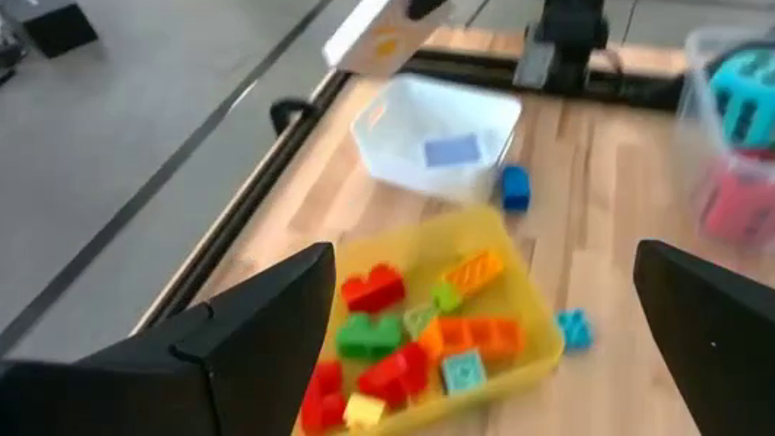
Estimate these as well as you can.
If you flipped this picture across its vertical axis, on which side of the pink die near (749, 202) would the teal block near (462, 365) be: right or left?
right
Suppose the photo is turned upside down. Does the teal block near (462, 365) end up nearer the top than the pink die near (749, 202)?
yes
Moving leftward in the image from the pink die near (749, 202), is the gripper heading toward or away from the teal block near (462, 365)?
toward
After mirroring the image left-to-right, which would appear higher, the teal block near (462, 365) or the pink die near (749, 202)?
the pink die
